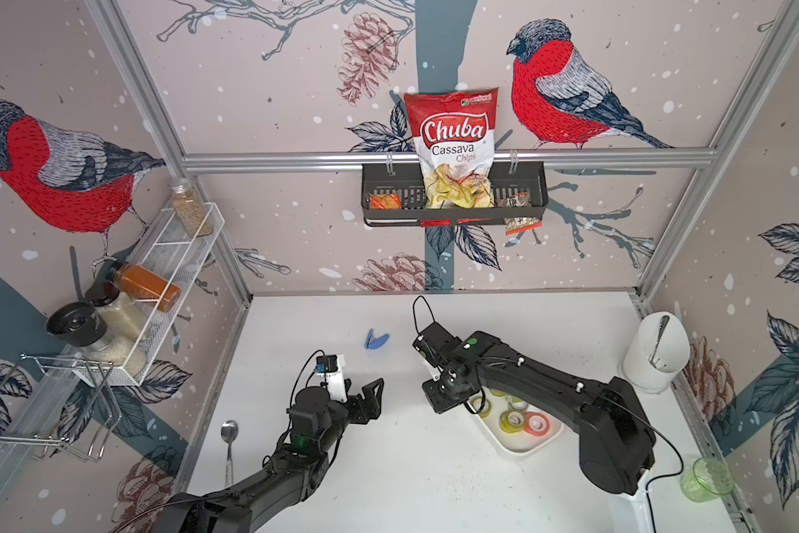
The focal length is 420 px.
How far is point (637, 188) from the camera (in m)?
1.053
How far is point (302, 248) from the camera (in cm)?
116.7
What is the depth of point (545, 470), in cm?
89.5
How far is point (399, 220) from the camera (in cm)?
92.8
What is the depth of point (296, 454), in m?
0.680
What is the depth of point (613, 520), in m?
0.612
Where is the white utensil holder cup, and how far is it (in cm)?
(656, 355), 97.8 cm
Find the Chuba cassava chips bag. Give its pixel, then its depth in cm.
(455, 177), 87.6 cm
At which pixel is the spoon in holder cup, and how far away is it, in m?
(656, 362), 1.037 m
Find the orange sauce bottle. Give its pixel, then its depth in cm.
(139, 283), 72.8 cm
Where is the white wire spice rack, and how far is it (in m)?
(181, 241), 0.896 m
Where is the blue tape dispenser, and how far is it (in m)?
(373, 344), 1.089 m
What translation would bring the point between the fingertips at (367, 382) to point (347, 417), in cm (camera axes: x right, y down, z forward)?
-2.3, 5.1, -10.9
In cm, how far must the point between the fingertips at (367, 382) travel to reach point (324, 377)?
13.9
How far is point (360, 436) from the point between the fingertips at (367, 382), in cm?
14.5
